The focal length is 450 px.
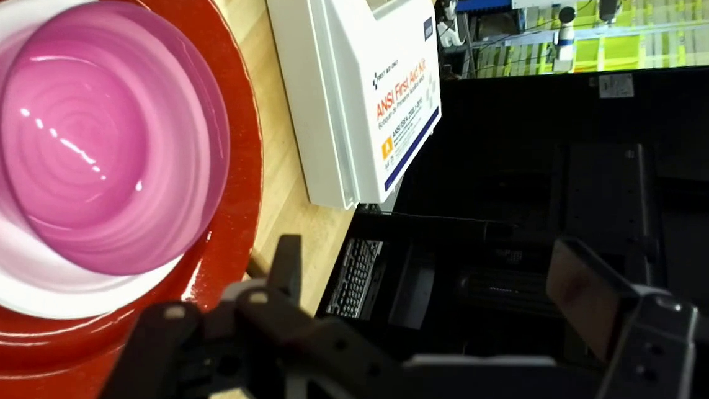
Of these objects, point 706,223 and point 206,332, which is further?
point 706,223

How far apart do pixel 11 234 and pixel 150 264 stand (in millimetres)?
66

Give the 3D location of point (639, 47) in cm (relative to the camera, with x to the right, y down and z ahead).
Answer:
(218.4, -116.6, 355.3)

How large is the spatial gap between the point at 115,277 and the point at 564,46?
12.372 feet

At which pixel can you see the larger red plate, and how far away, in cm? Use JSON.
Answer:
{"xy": [244, 167], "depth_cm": 31.9}

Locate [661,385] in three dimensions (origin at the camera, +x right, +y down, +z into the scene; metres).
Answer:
(0.054, 0.033, 0.081)

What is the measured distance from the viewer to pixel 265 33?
367mm

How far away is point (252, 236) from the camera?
32.3 cm

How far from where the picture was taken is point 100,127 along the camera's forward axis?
23.5cm

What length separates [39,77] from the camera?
0.676ft

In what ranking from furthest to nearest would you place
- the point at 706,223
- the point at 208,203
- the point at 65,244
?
the point at 706,223, the point at 208,203, the point at 65,244

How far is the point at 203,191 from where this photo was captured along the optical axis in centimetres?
29.0

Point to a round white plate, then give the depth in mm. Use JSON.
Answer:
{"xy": [28, 290], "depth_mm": 192}

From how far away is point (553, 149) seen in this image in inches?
42.34

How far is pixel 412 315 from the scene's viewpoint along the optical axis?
2.971 ft

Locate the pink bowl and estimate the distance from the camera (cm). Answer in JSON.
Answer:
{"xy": [96, 136], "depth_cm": 23.4}

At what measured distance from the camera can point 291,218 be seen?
419mm

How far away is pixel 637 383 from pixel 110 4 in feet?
0.79

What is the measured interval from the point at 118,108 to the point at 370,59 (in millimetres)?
218

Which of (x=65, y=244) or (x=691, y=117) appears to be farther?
(x=691, y=117)
